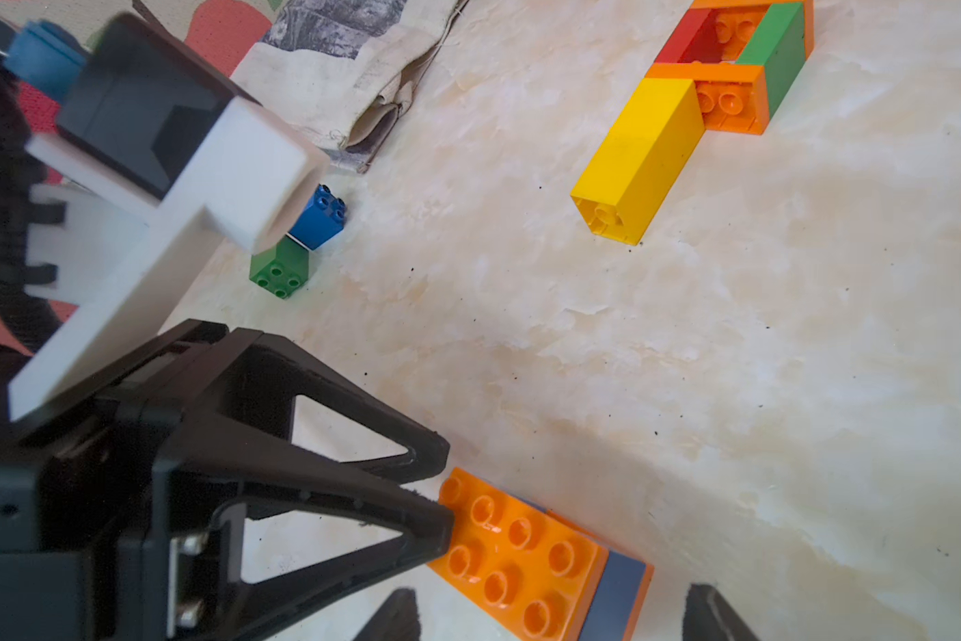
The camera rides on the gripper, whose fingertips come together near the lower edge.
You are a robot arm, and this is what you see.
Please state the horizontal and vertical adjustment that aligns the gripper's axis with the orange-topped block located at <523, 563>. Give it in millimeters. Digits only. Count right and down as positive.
-8, 28
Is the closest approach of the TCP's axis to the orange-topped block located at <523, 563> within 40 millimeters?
Yes
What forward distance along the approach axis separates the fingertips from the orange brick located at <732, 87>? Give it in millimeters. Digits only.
198
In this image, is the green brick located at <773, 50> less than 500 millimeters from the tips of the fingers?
Yes
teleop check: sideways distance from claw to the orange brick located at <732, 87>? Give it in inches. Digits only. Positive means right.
3.5
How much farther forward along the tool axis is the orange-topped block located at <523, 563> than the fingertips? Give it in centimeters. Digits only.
3.6
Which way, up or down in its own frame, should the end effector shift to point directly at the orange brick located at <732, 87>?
up
